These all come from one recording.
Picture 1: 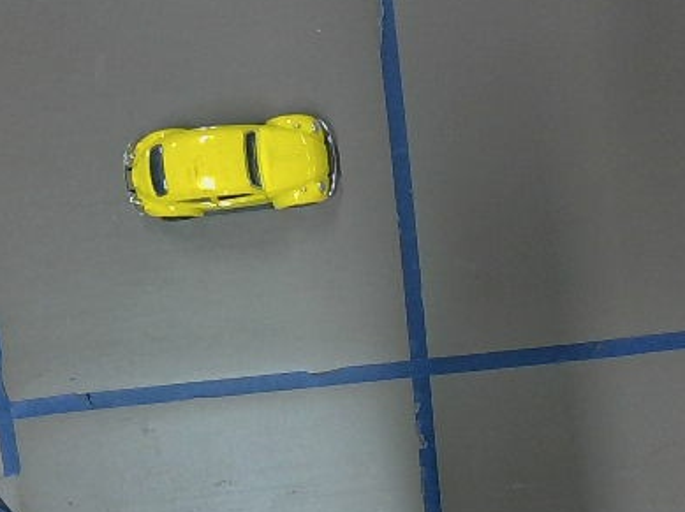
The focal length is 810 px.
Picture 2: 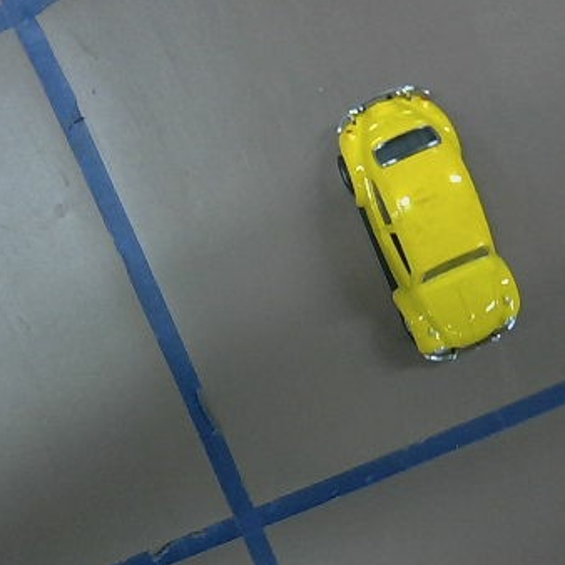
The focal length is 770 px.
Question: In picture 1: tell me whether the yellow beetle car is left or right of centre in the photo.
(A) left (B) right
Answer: (A) left

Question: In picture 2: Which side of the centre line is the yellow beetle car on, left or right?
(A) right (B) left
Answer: (A) right

